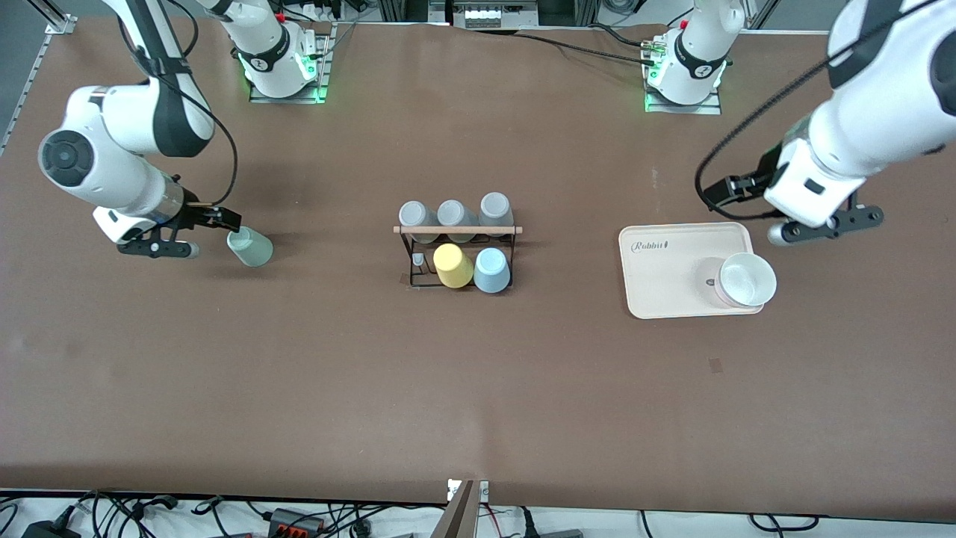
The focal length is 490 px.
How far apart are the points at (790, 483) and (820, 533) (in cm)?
9.9
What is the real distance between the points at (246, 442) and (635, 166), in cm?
107.6
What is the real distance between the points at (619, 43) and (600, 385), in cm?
91.5
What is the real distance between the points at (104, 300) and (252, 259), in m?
0.346
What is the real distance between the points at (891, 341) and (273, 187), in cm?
145.4
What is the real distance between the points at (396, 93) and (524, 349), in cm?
74.2
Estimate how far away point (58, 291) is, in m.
1.107
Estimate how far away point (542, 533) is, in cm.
94.9
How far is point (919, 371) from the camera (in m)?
1.046
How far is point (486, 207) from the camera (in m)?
0.982
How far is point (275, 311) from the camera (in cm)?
108.7
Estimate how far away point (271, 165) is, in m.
1.208
